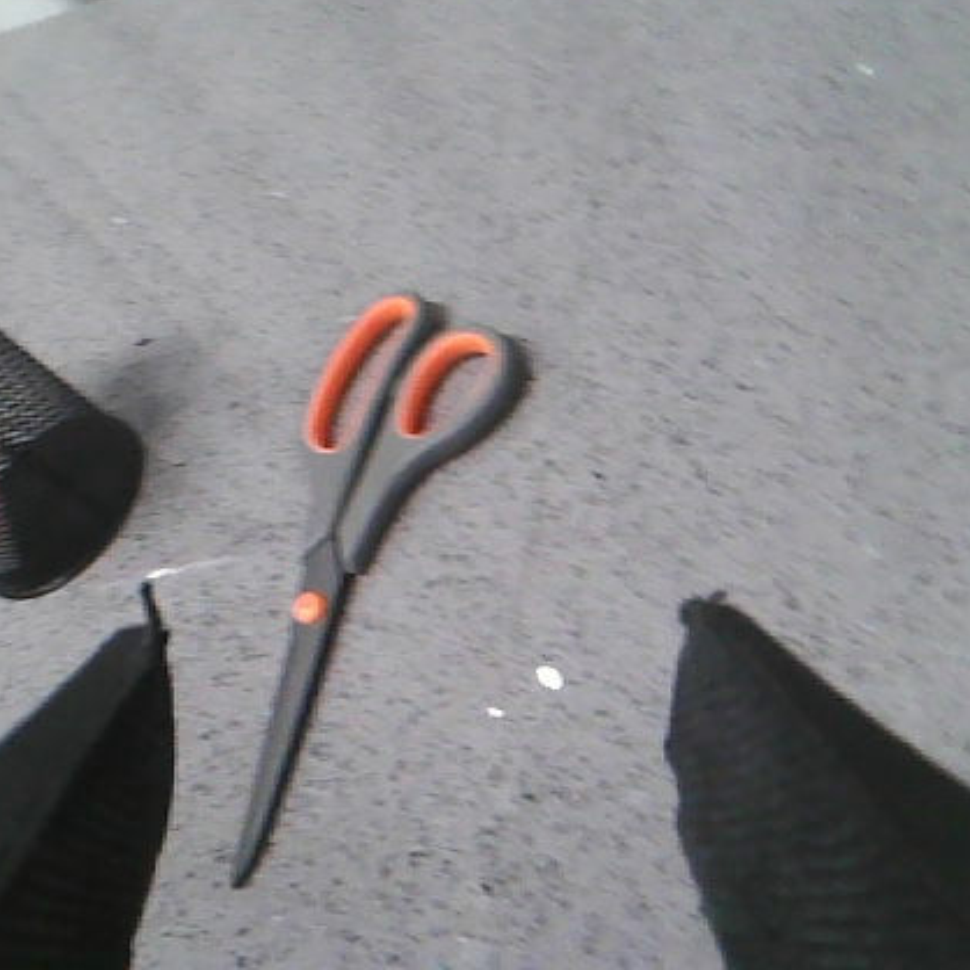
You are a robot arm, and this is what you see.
Prompt: What is the lateral distance, with direction, from the gripper tips to the scissors?
Response: left 0.009 m

Prompt: How far must you still advance to be level with the scissors?
[A] 0.240 m
[B] 0.140 m
Response: [A] 0.240 m

